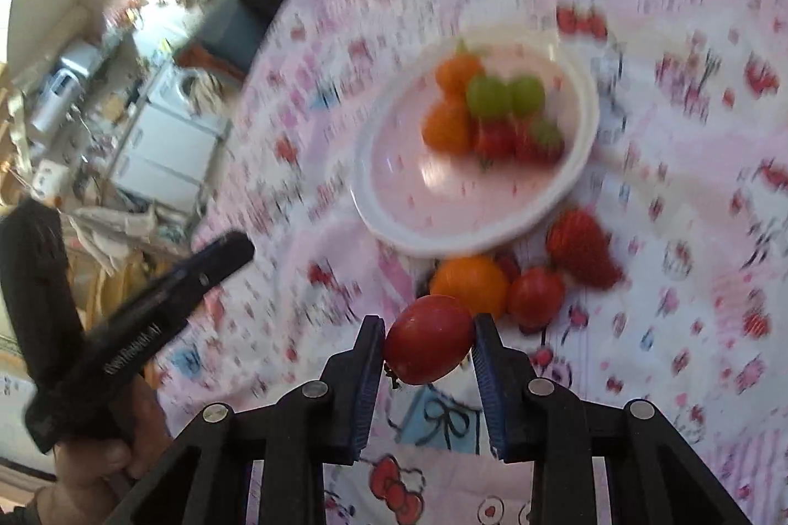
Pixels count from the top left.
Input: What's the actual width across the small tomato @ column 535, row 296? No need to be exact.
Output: 3 centimeters
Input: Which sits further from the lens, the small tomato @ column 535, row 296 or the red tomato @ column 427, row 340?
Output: the small tomato
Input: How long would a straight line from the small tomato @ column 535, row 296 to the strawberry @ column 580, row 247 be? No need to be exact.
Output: 3 centimeters
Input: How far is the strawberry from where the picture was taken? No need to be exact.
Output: 16 centimeters
